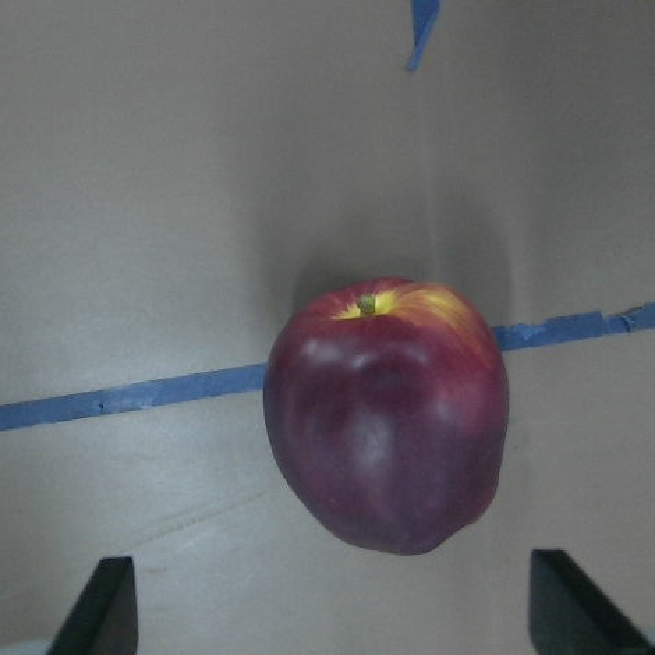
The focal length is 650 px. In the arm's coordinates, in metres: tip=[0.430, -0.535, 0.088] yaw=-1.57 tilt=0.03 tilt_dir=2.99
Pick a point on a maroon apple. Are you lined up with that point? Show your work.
Maroon apple: pixel (386, 396)
Going straight down, the gripper lands at: (320, 511)
Offset right in the picture ≈ 0.018 m
Offset up in the picture ≈ 0.037 m
Picture right, in the arm's axes = (cos(yaw), sin(yaw)) = (cos(-1.57), sin(-1.57)) = (0.001, -1.000)
Picture up, in the arm's axes = (-sin(yaw), cos(yaw)) = (1.000, 0.001)
Move = offset right * picture right + offset up * picture up = 0.018 * (0.001, -1.000) + 0.037 * (1.000, 0.001) = (0.037, -0.018) m
Goal = tip + move = (0.430, -0.535) + (0.037, -0.018) = (0.467, -0.553) m
Distance to move = sqrt(0.037^2 + (-0.018)^2) = 0.041 m
Lined up (within 0.02 m)? 0.041 >= 0.02, so no
